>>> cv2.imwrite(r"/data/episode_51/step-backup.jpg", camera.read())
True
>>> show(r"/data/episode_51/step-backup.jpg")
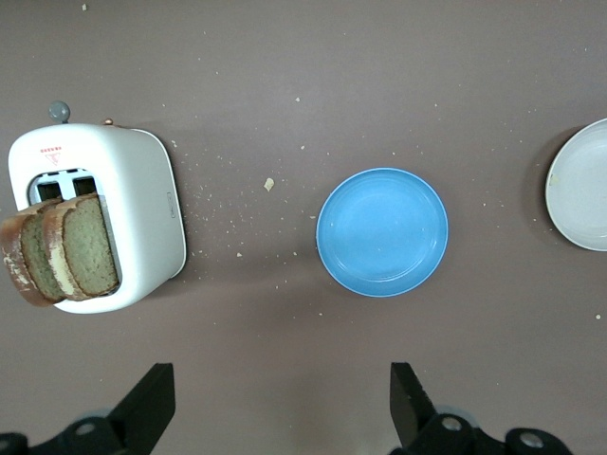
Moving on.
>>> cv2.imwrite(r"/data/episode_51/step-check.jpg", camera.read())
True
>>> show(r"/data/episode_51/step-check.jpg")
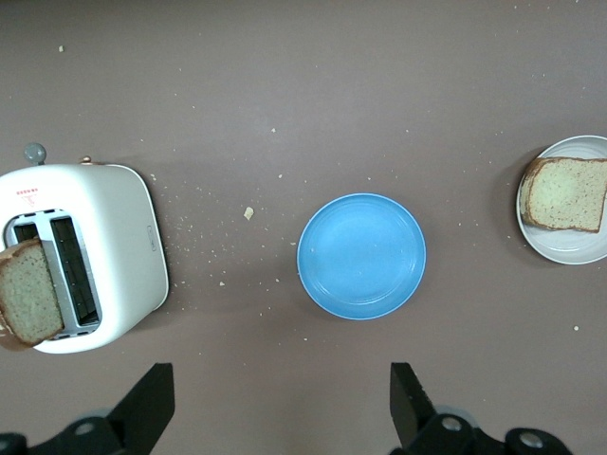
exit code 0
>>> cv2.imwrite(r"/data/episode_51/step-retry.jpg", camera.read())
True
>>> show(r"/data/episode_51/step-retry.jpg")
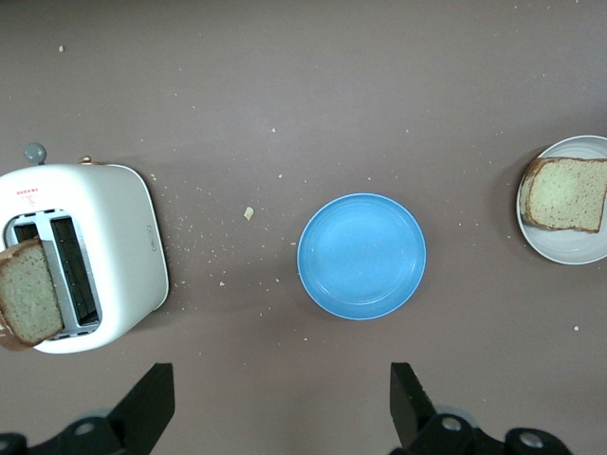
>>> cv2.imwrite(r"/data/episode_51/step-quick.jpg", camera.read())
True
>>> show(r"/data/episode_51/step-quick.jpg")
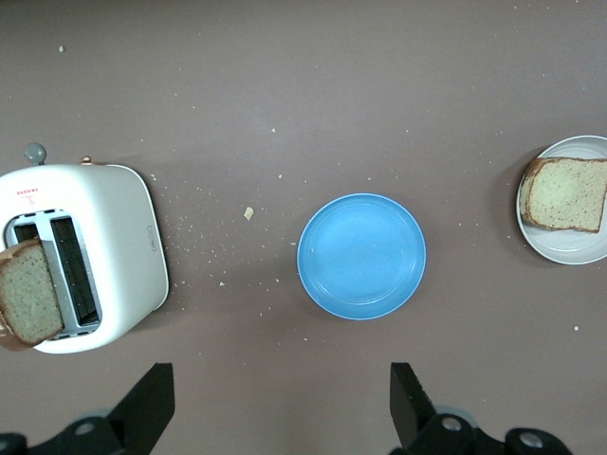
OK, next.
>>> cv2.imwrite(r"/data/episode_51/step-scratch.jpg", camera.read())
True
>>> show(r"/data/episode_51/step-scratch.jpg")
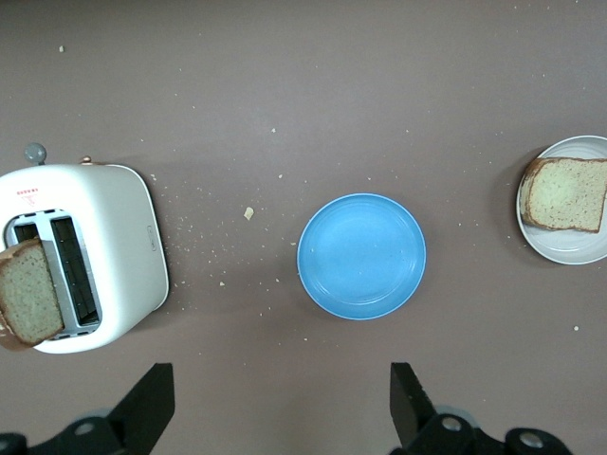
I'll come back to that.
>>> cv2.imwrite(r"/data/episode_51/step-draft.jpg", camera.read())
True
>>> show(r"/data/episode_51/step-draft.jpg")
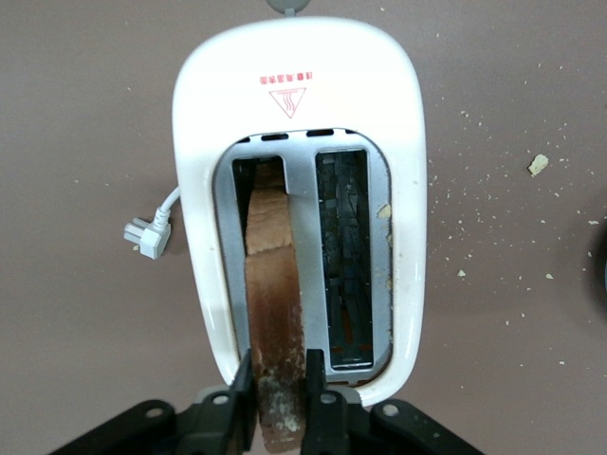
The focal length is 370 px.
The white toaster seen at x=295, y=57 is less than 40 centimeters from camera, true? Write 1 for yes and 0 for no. 1
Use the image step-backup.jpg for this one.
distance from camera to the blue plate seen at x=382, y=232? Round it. About 57 centimeters from the camera.
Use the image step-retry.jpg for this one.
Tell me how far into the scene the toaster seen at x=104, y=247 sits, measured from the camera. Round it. I'd estimate 42 centimeters.
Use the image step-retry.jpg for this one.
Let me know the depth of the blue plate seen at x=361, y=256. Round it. Approximately 58 centimeters.
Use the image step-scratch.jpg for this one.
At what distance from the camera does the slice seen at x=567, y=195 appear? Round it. It's about 55 centimeters away.
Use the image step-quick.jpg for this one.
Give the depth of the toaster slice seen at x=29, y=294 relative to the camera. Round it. Estimated at 39 centimeters.
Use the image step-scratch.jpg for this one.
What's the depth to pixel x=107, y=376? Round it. 60 centimeters or so.
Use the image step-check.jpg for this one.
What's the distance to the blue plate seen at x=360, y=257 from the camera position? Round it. Roughly 58 centimeters.
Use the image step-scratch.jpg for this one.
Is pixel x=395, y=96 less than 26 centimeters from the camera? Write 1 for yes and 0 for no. 0
